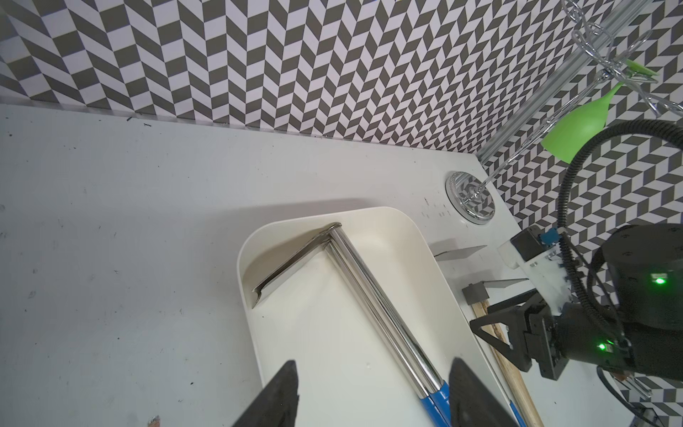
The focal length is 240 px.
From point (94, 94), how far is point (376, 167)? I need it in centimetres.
around 46.9 cm
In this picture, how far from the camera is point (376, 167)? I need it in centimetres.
around 55.1 cm
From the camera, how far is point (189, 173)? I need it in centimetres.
around 35.8 cm
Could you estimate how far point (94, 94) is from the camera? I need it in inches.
around 13.3 in
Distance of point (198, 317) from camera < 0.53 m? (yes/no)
yes
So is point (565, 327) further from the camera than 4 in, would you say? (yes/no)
yes
